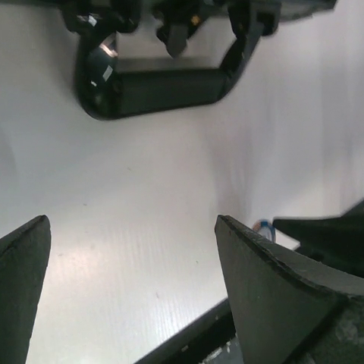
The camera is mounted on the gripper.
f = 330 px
forward gap from fingertips along the approach axis to the case handle near (162, 86) (meters):
0.09
